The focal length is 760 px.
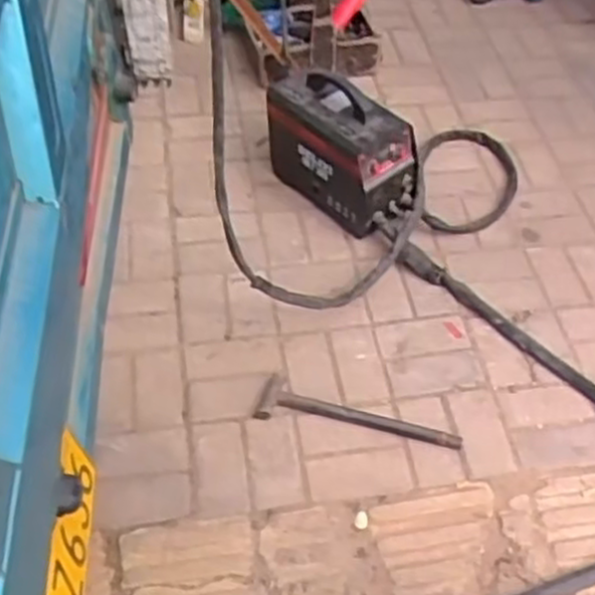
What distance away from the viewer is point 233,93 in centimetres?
198.3

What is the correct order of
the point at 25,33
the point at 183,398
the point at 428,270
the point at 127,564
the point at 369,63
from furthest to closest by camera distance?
the point at 369,63 > the point at 428,270 > the point at 183,398 > the point at 127,564 > the point at 25,33

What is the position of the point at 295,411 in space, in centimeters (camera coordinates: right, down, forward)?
(-0.4, 21.3, 141.1)

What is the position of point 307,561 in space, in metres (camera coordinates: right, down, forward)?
(0.017, 0.440, 1.233)

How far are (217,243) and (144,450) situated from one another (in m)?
0.469

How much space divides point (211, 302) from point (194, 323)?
6.1cm

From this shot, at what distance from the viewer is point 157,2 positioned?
4.857 ft

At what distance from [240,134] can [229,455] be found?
34.72 inches

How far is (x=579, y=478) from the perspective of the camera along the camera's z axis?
4.380 ft

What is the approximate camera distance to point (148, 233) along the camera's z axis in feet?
5.640

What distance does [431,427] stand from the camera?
139.3 cm

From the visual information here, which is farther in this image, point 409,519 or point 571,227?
point 571,227

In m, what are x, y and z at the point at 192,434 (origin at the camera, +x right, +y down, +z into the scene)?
(-0.191, 0.252, 1.390)

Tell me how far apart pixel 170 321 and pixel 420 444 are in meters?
0.563

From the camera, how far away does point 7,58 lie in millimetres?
641

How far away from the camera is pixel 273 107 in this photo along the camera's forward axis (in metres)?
1.684

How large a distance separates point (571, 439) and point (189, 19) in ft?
4.852

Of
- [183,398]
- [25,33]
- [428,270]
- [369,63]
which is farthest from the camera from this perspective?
[369,63]

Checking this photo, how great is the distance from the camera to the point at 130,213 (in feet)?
5.696

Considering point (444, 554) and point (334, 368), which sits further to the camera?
point (334, 368)

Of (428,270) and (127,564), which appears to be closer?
(127,564)

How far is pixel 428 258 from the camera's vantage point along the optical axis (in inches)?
63.90

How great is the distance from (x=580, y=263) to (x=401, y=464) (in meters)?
0.673
